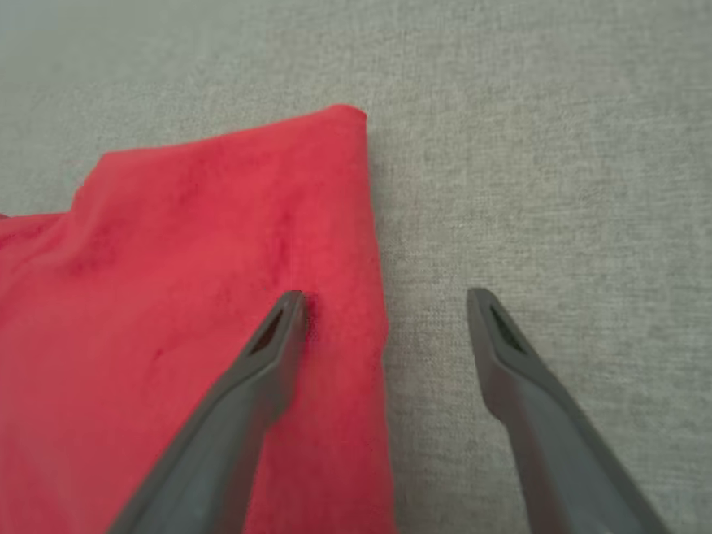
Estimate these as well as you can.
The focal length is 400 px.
### Of point (6, 437) and point (59, 218), is the latter farther from the camera? (yes/no)
yes

### quick q: point (314, 187) farther from cam than point (378, 454)? (yes/no)
yes

### Identify whichever of point (466, 285) and point (23, 32) lies farther from the camera.
point (23, 32)

### What is the true 3D distance from point (450, 178) to point (59, 218) (cm)? No need to be exact. Spell it out.
sixteen centimetres

### Please compute the straight-line distance between point (378, 454) and point (466, 285). In cm, please. No need to be exact. Spell it out.
five centimetres

### What's the range from the camera to point (450, 178) (cm)? No need to be exact. Spell it out.
thirteen centimetres

### Measure how far point (314, 187) and point (23, 32) are from each other. In cm, please. No need to be exact. Spell it out.
forty-two centimetres

